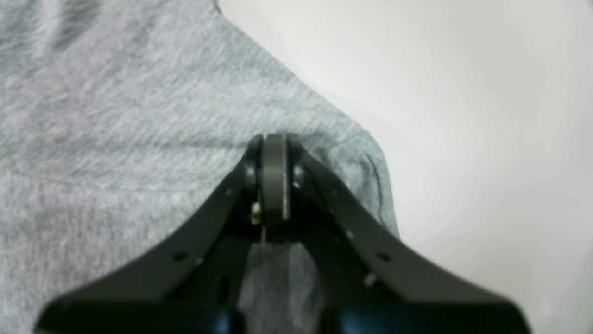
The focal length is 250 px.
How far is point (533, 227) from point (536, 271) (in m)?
0.022

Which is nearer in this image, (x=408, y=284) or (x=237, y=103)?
(x=408, y=284)

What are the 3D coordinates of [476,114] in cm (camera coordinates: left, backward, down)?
(-9.7, -13.7, -2.9)

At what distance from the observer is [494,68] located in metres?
0.139

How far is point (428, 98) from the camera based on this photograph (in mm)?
137

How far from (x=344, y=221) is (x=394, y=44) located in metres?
0.115

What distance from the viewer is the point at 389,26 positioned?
0.461 feet

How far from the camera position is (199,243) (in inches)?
2.49

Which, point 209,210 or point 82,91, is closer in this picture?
point 209,210

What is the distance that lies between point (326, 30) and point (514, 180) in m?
0.128

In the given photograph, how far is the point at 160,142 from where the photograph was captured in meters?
0.127

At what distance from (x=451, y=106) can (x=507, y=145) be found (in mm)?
36

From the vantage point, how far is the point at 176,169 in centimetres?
12.6

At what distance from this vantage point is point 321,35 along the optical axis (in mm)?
139

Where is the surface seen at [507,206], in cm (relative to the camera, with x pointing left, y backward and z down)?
(-10.8, -13.0, 2.0)

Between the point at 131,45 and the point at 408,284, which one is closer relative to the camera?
the point at 408,284

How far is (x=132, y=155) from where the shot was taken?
0.415 ft

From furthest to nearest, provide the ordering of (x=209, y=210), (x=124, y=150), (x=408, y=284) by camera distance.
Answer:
1. (x=124, y=150)
2. (x=209, y=210)
3. (x=408, y=284)

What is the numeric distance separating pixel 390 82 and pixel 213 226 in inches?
4.61

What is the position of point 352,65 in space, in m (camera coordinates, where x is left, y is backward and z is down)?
(-0.030, -0.138, -0.055)

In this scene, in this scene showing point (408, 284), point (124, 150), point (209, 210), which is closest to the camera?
point (408, 284)

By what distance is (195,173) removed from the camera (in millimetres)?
126

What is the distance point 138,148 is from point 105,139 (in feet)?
0.057
